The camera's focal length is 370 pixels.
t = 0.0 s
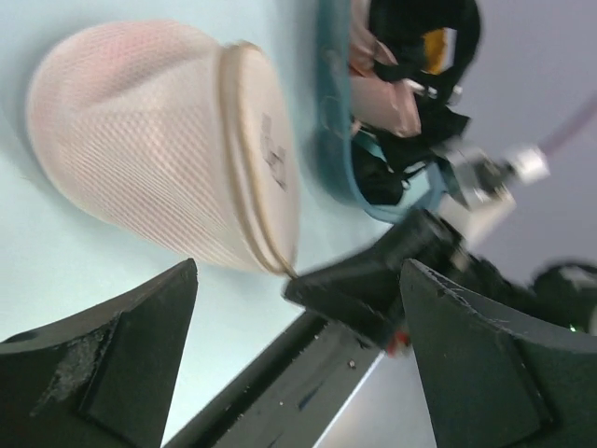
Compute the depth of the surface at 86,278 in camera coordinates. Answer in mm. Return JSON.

{"estimate_mm": 287}

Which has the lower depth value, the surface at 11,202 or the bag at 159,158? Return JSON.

{"estimate": "bag at 159,158"}

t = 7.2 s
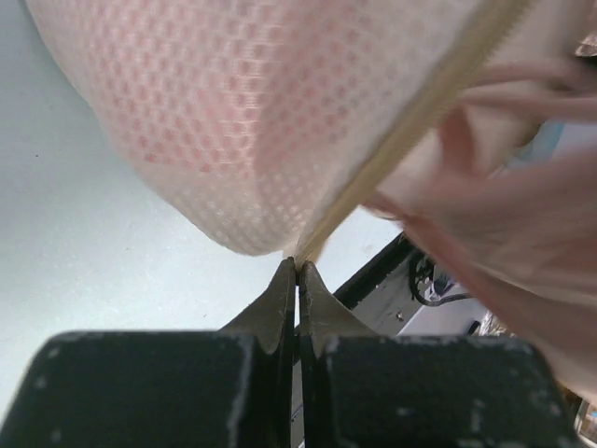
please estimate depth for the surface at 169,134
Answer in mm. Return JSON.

{"estimate_mm": 121}

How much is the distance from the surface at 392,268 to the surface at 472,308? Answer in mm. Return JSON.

{"estimate_mm": 449}

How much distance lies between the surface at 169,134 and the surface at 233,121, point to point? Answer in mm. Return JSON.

{"estimate_mm": 22}

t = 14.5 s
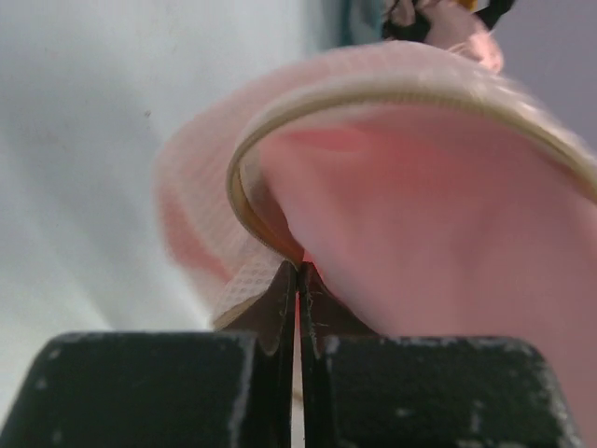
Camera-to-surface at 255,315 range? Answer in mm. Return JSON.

{"estimate_mm": 90}

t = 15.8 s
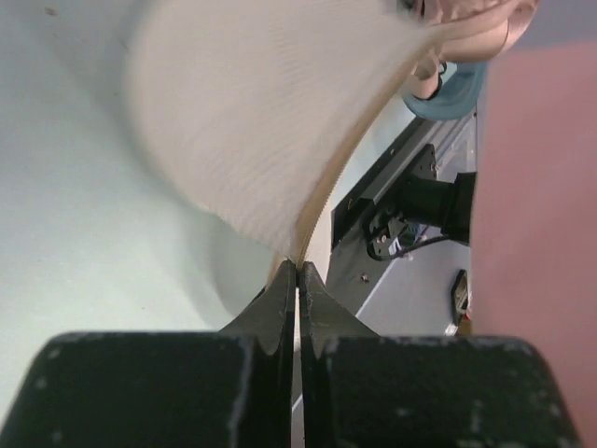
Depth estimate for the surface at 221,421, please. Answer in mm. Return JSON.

{"estimate_mm": 30}

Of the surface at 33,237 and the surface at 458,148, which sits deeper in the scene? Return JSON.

{"estimate": "surface at 458,148"}

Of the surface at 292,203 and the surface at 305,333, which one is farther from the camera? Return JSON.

{"estimate": "surface at 292,203"}

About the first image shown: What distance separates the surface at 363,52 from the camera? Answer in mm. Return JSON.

{"estimate_mm": 405}

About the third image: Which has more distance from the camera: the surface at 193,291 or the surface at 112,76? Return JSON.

{"estimate": "surface at 193,291"}

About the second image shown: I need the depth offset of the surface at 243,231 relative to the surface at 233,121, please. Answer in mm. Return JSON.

{"estimate_mm": 20}

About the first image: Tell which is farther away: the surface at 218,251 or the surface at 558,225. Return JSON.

{"estimate": "surface at 558,225"}

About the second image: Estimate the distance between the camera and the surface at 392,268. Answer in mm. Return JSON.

{"estimate_mm": 416}

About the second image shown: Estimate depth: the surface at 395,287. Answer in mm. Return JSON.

{"estimate_mm": 432}

